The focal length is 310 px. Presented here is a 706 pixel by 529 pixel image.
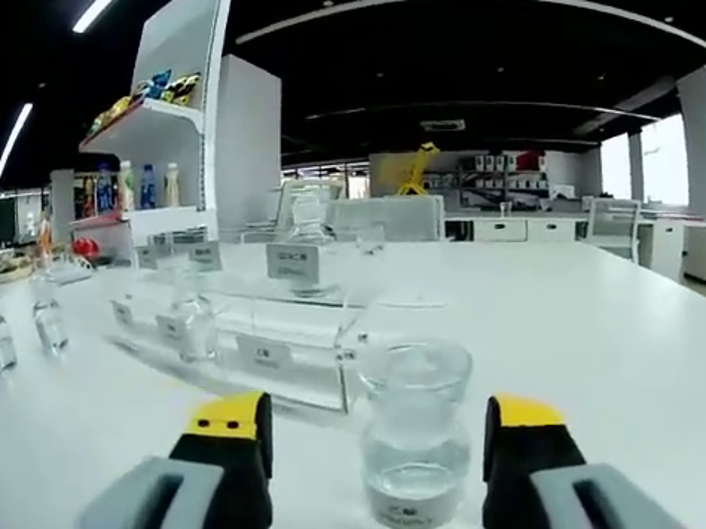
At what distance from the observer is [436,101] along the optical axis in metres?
4.417

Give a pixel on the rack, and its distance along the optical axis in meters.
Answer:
(269, 329), 0.246 meters

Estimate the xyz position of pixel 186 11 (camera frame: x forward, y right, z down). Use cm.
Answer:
(98.1, -85.1, -119.9)

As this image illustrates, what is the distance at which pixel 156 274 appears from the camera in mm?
319

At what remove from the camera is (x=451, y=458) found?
96 mm

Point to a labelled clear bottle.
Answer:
[415,437]

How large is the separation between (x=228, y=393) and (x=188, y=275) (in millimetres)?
124

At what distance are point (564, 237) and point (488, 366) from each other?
222.6 centimetres

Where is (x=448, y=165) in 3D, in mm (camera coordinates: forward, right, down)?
(5264, 1698, -1777)

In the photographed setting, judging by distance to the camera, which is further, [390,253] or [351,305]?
[390,253]

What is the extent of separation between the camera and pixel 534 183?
15.163 feet

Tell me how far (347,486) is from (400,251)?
75.7 cm

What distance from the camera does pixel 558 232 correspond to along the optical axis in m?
1.942

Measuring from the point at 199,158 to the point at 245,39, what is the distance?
98.11 inches

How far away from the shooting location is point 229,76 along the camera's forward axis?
104.39 inches

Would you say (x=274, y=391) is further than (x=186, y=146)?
No

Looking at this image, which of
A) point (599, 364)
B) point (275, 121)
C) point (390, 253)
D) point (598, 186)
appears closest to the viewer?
point (599, 364)

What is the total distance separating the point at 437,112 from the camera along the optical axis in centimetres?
482.0

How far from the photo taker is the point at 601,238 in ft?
5.986
